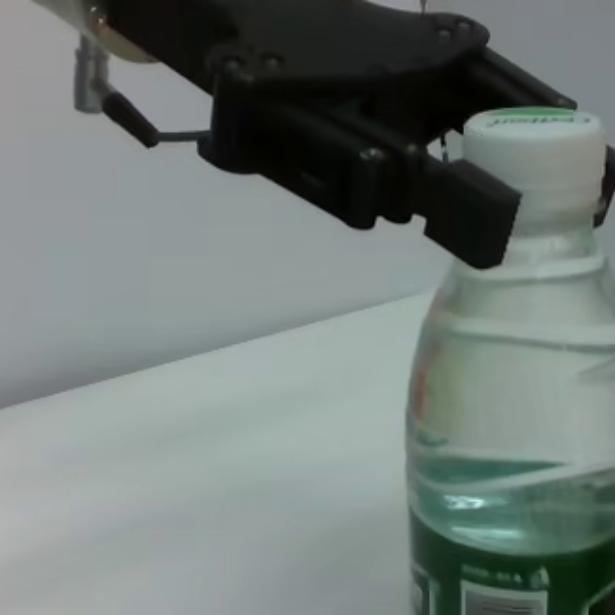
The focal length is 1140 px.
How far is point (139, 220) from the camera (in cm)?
82.9
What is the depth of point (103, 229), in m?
0.821
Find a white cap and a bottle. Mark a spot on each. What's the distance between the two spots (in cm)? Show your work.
White cap: pixel (545, 150), depth: about 27.2 cm
Bottle: pixel (528, 400), depth: about 28.5 cm
Difference in the image plane: about 6.0 cm
Depth difference = 28.5 - 27.2 = 1.3 cm
Distance = sqrt(difference in the image plane^2 + depth difference^2) = sqrt(6.0^2 + 1.3^2) = 6.1 cm
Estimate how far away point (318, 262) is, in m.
0.889
